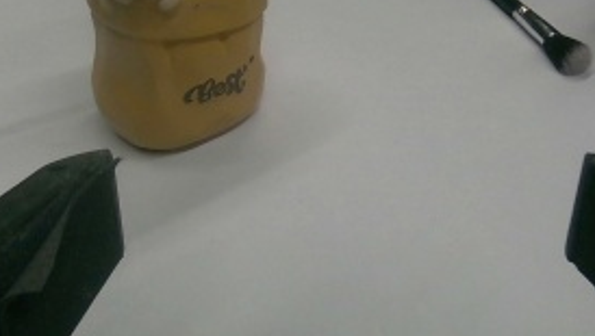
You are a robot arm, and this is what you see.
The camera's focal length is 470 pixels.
camera depth of point (331,87): 27.7 cm
depth order the cup at (174,48) vs point (578,165) - farther: point (578,165)
point (422,278) observed depth: 18.8 cm
